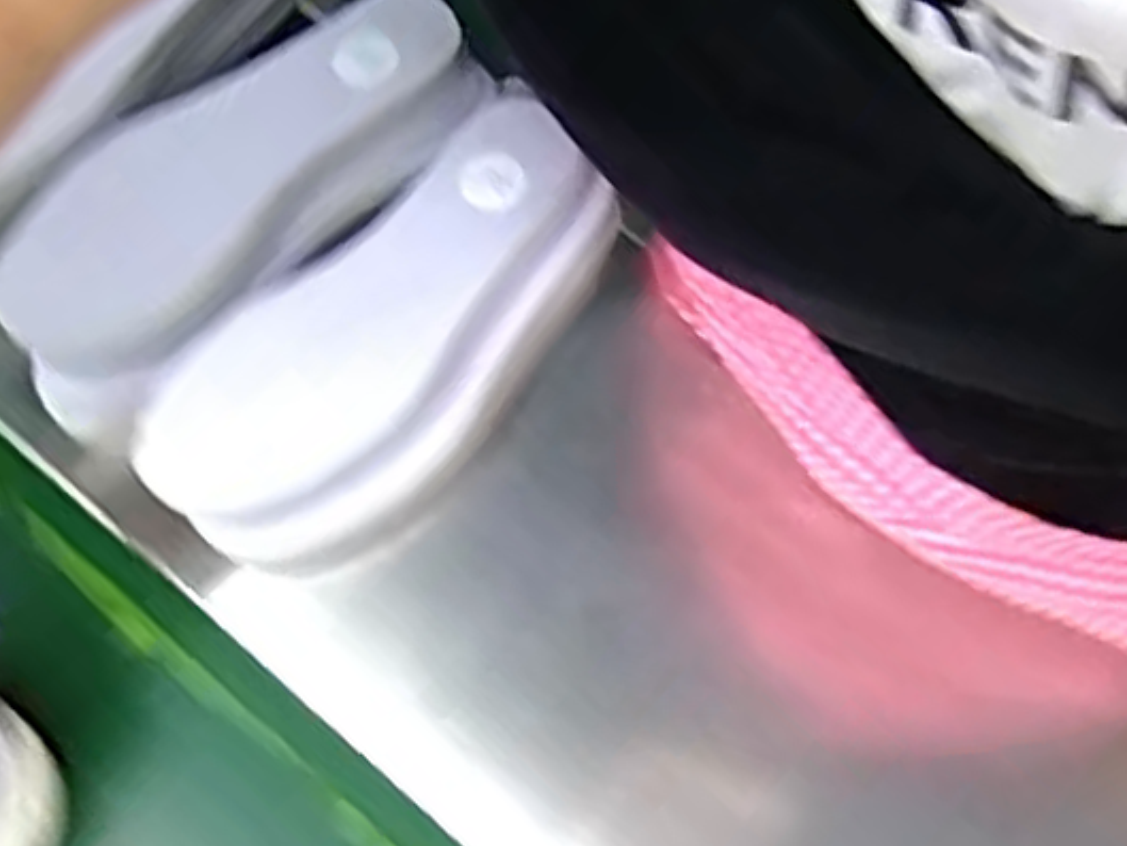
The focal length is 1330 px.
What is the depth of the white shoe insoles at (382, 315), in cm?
53.1
